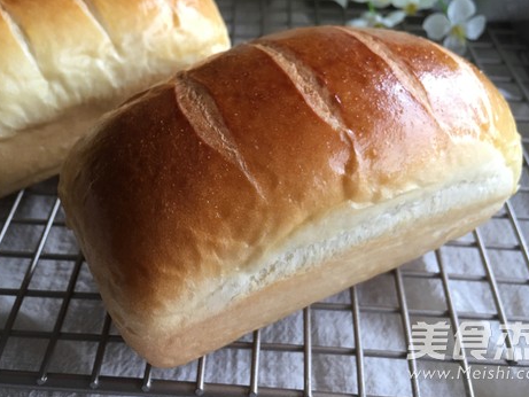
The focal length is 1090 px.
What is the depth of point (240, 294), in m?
0.355
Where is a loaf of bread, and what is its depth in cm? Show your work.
Location: (280, 181)
Edge pixels: (84, 254), (504, 102)
Apparent size = √((504 - 84)² + (254 - 102)²) = 447 px
Actual size ≈ 14.9 cm
Depth = focal length × actual size / apparent size = 1090 × 14.9 / 447 = 36.3 cm
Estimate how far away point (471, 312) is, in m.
0.387
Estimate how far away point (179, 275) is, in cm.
34.5
